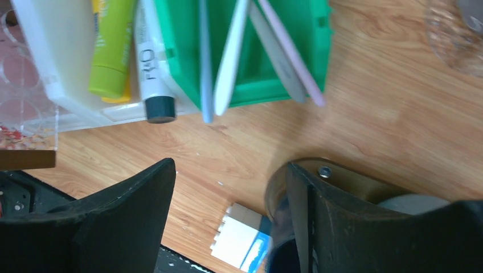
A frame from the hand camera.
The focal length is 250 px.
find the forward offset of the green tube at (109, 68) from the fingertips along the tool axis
0.098 m
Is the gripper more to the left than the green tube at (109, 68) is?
No
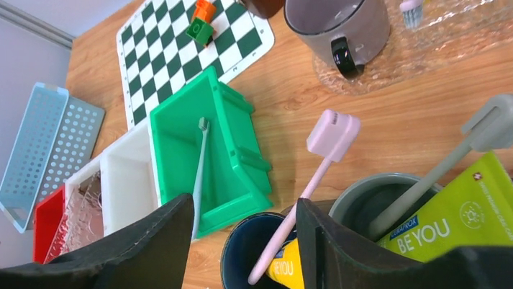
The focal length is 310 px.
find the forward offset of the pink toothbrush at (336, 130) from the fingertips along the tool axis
0.054 m
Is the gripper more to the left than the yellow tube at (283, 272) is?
Yes
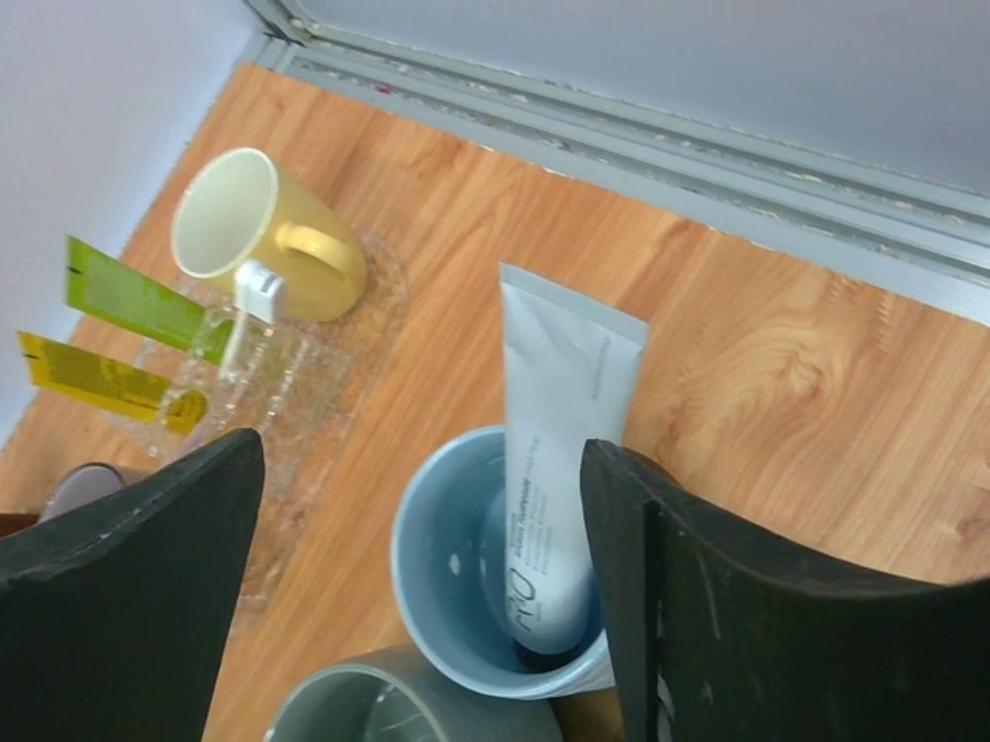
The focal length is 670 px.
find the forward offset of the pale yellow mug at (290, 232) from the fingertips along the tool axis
0.193 m
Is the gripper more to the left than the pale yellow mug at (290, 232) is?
No
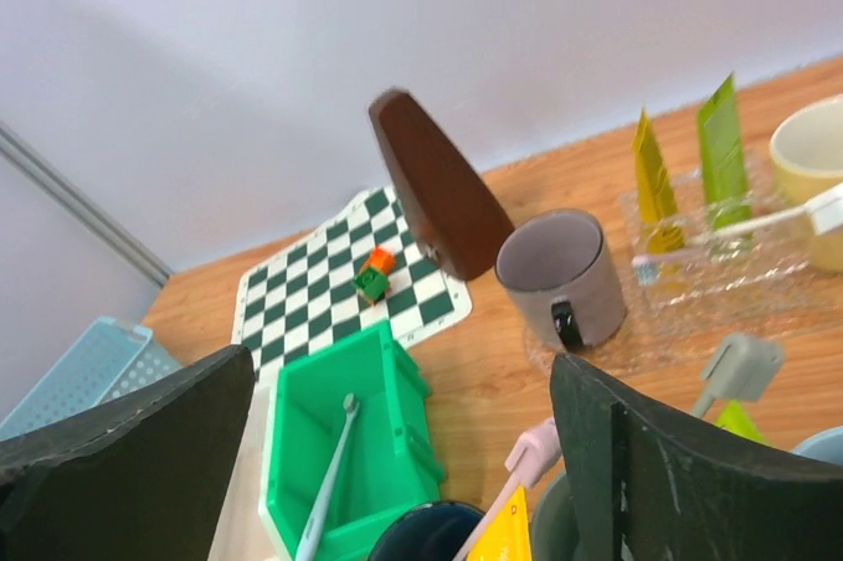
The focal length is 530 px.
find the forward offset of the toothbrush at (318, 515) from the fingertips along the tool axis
0.049 m
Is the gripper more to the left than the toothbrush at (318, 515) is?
No
